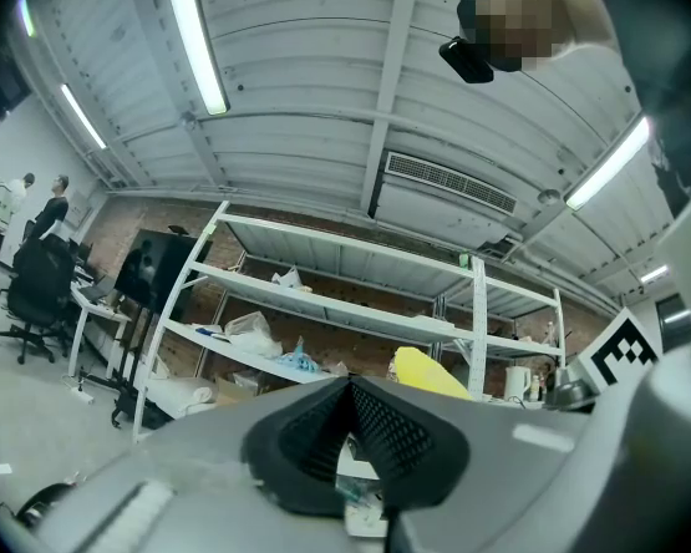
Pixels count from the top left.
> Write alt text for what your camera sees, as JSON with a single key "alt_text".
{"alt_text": "Wide-angle view past a black gripper of a workshop with white metal shelves, a brick wall and a white ceiling with strip lights"}
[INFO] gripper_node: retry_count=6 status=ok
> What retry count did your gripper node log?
6
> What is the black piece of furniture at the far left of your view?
An office chair
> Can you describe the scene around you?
I'm in a workshop or office with a white ceiling, long strip lights and a brick wall. White metal shelves holding plastic bags and assorted items stand ahead of me, with a yellow object just beyond my black gripper. Off to the left there are people, a desk, an office chair and a large dark screen.
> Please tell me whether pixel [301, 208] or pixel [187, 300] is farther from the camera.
Pixel [301, 208]
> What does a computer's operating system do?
It manages the computer's hardware and lets other programs run on it.
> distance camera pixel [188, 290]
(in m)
1.12 metres
